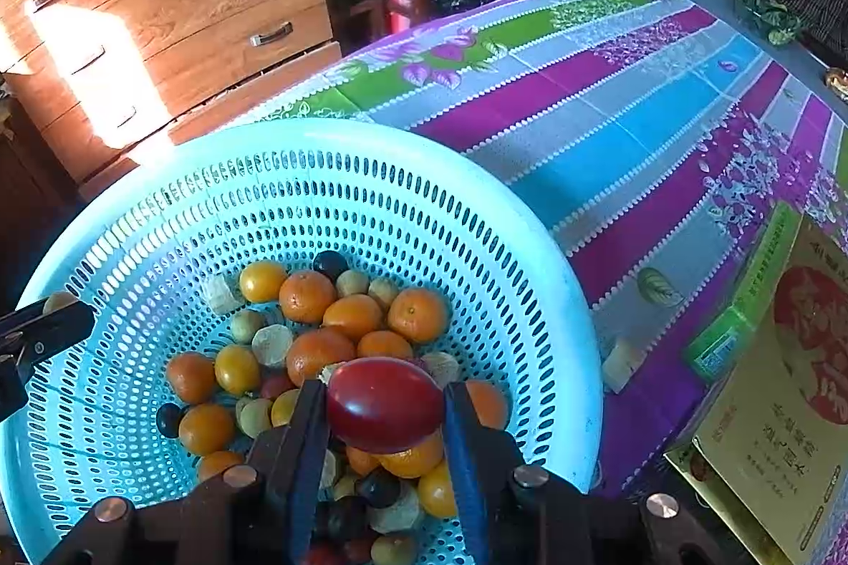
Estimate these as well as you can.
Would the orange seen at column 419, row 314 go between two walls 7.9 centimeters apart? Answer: Yes.
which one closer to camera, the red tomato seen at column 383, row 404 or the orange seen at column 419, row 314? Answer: The red tomato.
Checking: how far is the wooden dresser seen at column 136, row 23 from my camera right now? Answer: 28.0 inches.
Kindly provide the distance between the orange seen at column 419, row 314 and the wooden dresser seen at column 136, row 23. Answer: 35.4 inches.
